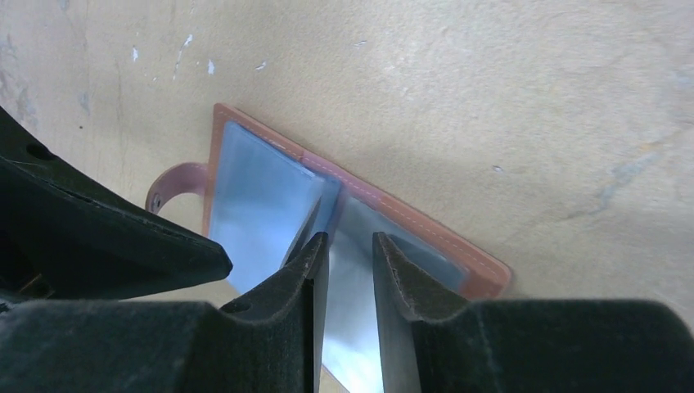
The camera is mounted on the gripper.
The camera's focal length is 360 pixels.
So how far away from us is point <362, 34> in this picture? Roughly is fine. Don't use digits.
Fourteen centimetres
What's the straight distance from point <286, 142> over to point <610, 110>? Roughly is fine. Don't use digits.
Thirteen centimetres
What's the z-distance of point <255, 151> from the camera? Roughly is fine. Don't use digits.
Seventeen centimetres
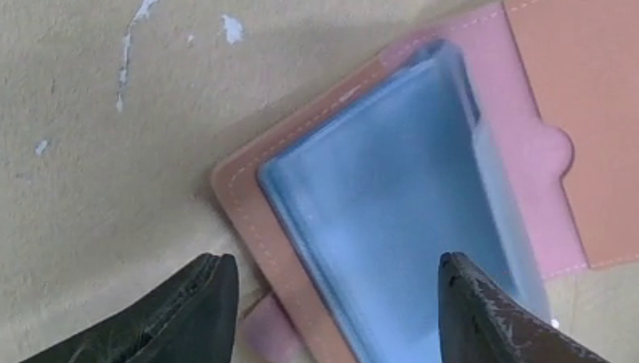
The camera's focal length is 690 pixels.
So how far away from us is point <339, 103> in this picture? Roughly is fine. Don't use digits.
Eighteen centimetres
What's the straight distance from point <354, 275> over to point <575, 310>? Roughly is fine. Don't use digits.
Twelve centimetres
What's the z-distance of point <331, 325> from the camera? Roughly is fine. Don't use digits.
Nineteen centimetres
